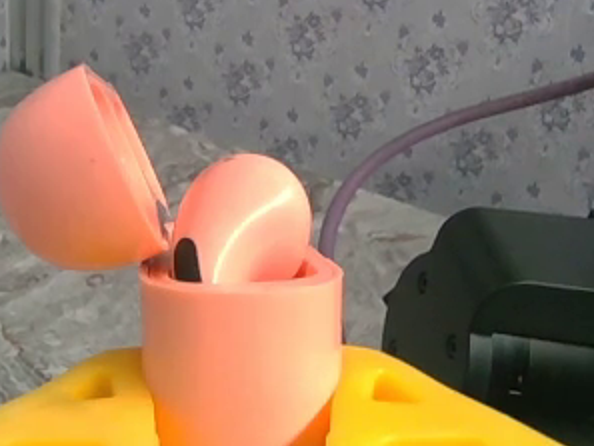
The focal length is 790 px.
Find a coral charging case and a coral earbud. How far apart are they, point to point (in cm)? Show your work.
Coral charging case: at (243, 359), depth ≈ 7.1 cm
Coral earbud: at (247, 209), depth ≈ 8.0 cm
Difference in the image plane ≈ 1.3 cm
Depth difference = 8.0 - 7.1 = 0.9 cm
Total distance = √(difference in the image plane² + depth difference²) = √(1.3² + 0.9²) = 1.6 cm
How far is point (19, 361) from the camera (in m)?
0.464
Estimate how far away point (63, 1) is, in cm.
84.9
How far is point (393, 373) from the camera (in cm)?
7.9
